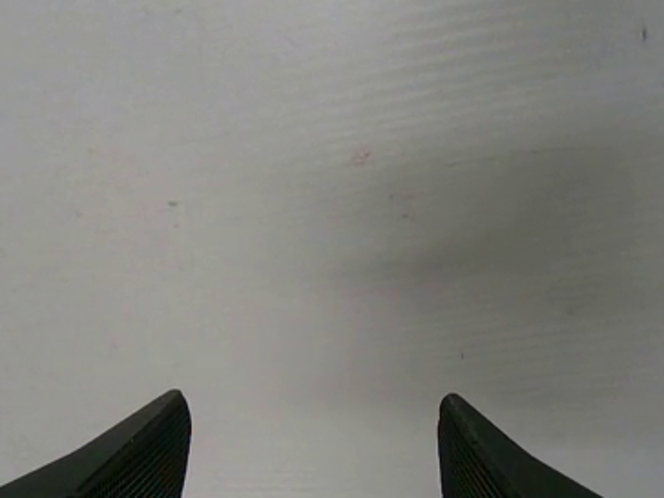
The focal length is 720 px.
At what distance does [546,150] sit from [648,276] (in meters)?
0.048

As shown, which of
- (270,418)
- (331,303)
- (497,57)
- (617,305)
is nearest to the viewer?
(497,57)

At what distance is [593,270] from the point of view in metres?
0.205

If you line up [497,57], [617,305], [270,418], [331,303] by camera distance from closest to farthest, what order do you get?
[497,57] < [617,305] < [331,303] < [270,418]

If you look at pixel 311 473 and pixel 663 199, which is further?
pixel 311 473

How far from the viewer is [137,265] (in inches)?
9.71

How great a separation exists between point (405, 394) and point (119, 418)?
0.400ft

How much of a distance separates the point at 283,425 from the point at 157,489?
0.148 m

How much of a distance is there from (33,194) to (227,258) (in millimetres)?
69

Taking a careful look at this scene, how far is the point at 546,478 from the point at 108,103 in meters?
0.174

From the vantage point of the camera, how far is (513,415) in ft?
0.778

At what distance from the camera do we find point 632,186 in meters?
0.191

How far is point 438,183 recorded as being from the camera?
8.08 inches

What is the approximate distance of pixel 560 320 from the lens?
216mm

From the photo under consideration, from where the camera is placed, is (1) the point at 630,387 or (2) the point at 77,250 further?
(2) the point at 77,250

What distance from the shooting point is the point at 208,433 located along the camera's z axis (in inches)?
10.95

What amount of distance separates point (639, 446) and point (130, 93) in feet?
0.643

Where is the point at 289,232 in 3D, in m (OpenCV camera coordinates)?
(-0.013, -0.005, 0.225)

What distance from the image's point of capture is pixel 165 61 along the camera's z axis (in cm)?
20.8

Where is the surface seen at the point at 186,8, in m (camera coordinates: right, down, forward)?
(-0.039, -0.064, 0.200)

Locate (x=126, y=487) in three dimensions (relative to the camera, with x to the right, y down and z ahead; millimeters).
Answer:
(-31, 36, 104)

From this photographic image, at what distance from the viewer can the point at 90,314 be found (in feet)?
0.864

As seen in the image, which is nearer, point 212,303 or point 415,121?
point 415,121
